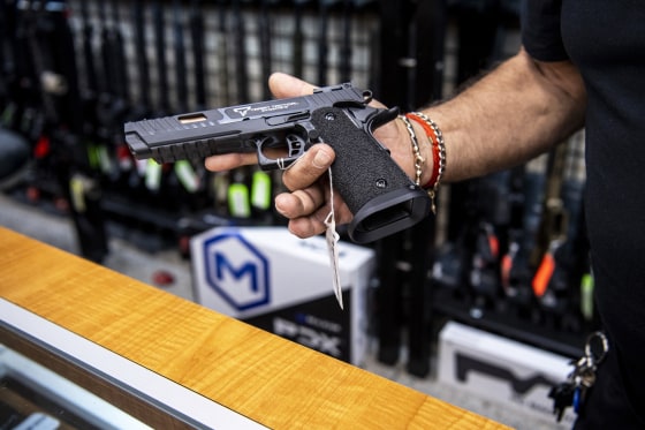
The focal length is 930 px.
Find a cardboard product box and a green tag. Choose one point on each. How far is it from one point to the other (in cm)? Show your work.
Cardboard product box: pixel (285, 285), depth ~ 119.8 cm
Green tag: pixel (586, 296), depth ~ 110.4 cm
Difference in the image plane ~ 36.2 cm
Depth difference = 119.8 - 110.4 = 9.4 cm
Total distance = sqrt(difference in the image plane**2 + depth difference**2) = sqrt(36.2**2 + 9.4**2) = 37.4 cm
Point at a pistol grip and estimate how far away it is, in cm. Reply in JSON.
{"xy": [369, 179], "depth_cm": 61.8}
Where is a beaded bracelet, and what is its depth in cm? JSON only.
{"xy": [435, 152], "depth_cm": 69.9}
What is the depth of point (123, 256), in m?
1.585
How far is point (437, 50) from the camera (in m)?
1.017
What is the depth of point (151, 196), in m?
1.568
